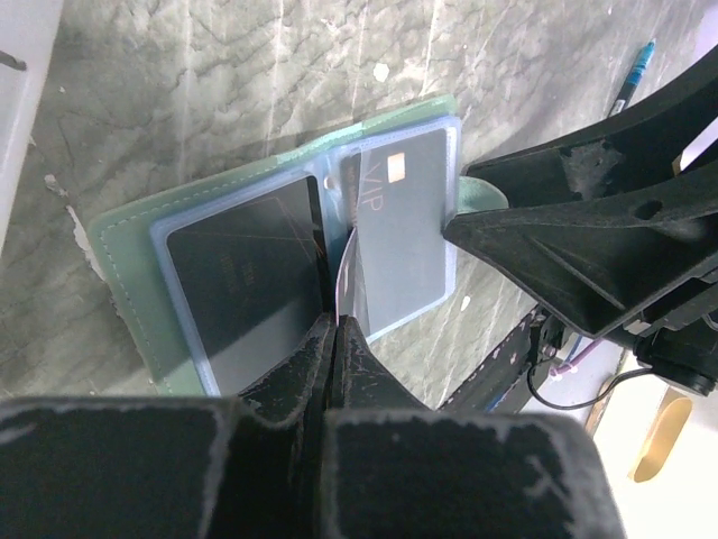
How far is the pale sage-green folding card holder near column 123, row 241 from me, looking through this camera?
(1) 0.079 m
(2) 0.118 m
(2) 0.118 m
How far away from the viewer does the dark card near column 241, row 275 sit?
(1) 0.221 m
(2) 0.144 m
(2) 0.144 m
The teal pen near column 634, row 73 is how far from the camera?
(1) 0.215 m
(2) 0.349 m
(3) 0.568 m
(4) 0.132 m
(2) 0.349 m
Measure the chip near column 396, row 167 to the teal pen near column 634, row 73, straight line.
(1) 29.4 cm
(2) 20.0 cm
(1) 29.4 cm
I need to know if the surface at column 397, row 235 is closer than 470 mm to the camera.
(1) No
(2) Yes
(2) Yes
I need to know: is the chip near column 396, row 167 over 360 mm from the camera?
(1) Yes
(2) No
(2) No
